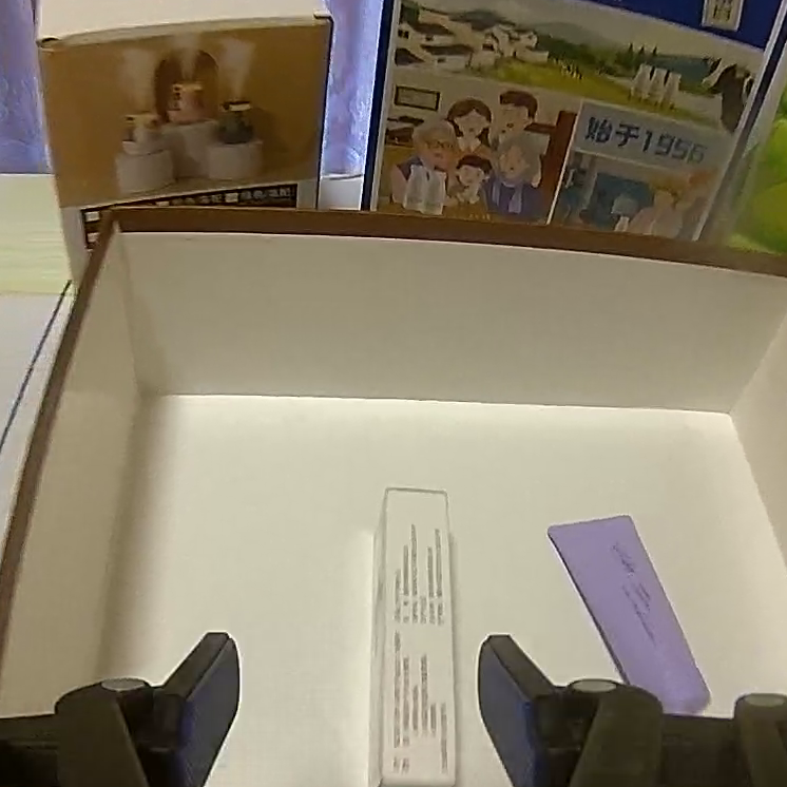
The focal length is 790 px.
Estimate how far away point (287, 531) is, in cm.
35.7
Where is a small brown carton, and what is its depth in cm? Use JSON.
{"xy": [184, 95], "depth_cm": 31.9}
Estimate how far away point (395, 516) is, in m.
0.32
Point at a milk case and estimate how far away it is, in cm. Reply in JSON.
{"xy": [592, 32], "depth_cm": 36.5}
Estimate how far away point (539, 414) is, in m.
0.41
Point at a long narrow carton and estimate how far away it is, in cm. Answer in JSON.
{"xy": [417, 633], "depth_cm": 28.8}
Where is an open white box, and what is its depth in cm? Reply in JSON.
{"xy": [750, 340], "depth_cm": 38.0}
